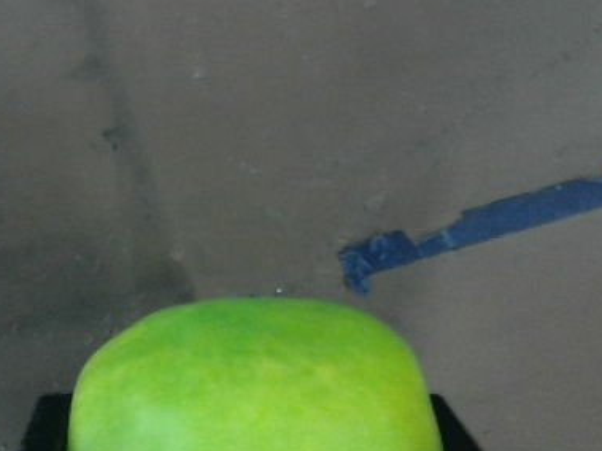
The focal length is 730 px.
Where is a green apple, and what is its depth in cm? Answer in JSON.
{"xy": [234, 415], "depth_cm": 12.4}
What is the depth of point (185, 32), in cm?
18.4
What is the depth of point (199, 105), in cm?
18.9
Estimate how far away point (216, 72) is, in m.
0.187
